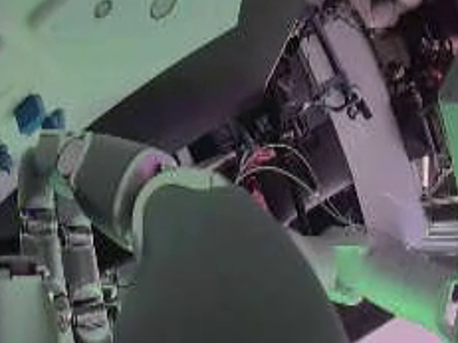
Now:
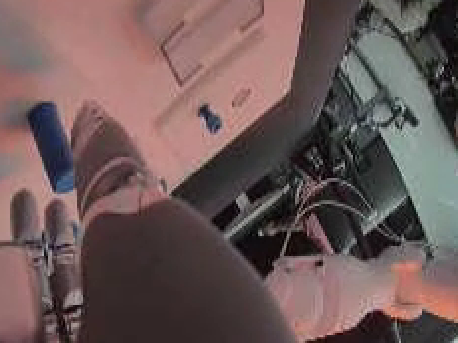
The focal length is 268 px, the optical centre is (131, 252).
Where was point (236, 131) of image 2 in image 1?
[164, 60]
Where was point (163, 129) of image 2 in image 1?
[42, 29]
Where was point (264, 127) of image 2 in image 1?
[202, 66]
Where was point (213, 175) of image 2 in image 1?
[136, 115]
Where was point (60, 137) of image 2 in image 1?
out of view
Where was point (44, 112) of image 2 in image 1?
out of view
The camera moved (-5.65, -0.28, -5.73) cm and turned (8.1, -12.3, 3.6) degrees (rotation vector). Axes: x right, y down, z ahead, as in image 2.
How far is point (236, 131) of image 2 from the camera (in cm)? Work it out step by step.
Same point in image 1: (164, 60)
Lens distortion: too large to triangulate
Estimated depth ≈ 31.7 cm
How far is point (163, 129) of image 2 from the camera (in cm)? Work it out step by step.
Same point in image 1: (42, 29)
Lens distortion: too large to triangulate
Estimated depth ≈ 22.2 cm
